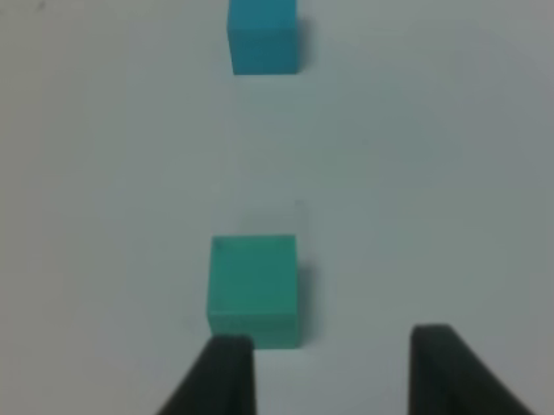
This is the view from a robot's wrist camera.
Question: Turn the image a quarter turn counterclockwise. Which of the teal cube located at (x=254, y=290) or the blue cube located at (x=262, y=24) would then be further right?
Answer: The teal cube

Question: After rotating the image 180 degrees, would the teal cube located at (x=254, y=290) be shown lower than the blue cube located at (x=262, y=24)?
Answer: No

